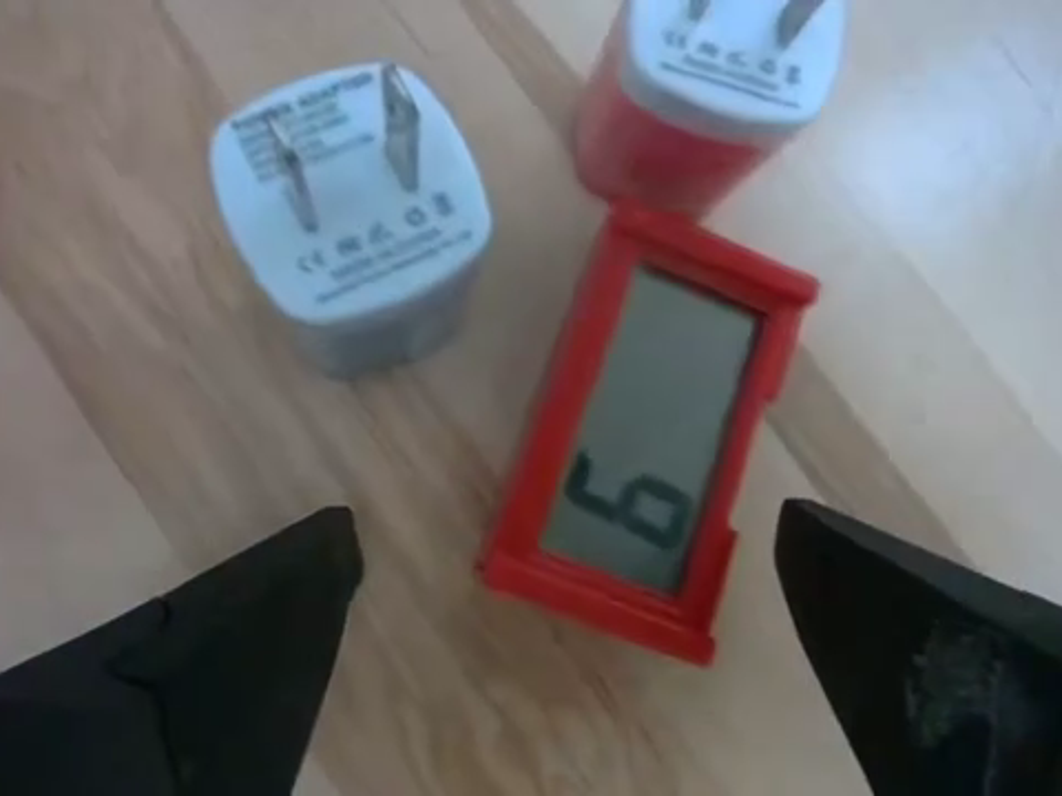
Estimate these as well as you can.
Prompt: From the camera's view, compared with the grey display at [627, 505], is the white adapter at [352, 197] right or left?
Response: left

Prompt: Does the grey display at [627, 505] stay within the width that fits between gripper fingers opened to 5 cm? Return a boolean.
Response: true

Prompt: Up or down: where is the grey display at [627, 505] in the image relative to the white adapter at [352, 197]?
Response: down

